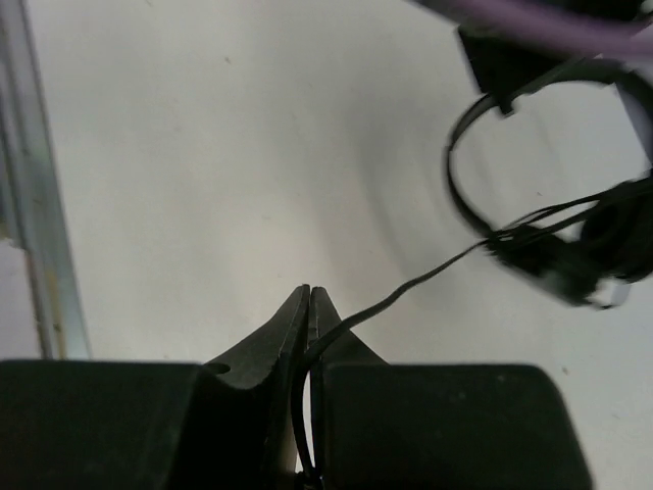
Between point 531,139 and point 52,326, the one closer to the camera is point 52,326.
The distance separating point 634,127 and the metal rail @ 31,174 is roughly 73.6 cm.
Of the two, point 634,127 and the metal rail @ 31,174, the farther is point 634,127.
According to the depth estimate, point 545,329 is 45.2 cm from the camera.
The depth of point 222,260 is 42.7 cm.
